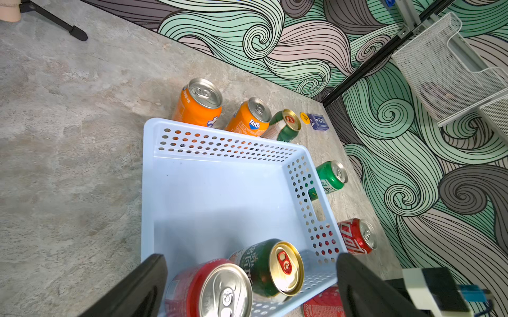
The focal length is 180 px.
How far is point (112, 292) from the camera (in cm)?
6.7
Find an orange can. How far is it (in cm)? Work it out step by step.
Position in the image: (198, 110)
Edge pixels: (193, 124), (208, 81)
Apparent size = sqrt((208 - 193)^2 + (124 - 81)^2) = 46 px
Real size: about 6.9 cm
Depth = focal length * real size / apparent size = 180 * 6.9 / 46 = 27.0 cm
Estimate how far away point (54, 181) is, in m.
0.217
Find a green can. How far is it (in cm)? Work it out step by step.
Position in the image: (283, 130)
Edge pixels: (276, 140), (293, 112)
Apparent size = sqrt((293 - 276)^2 + (140 - 112)^2) = 33 px
Real size: about 7.1 cm
Depth = focal length * real size / apparent size = 180 * 7.1 / 33 = 38.7 cm
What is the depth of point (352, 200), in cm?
60.9
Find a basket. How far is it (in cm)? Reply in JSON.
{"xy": [228, 184], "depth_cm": 35.1}
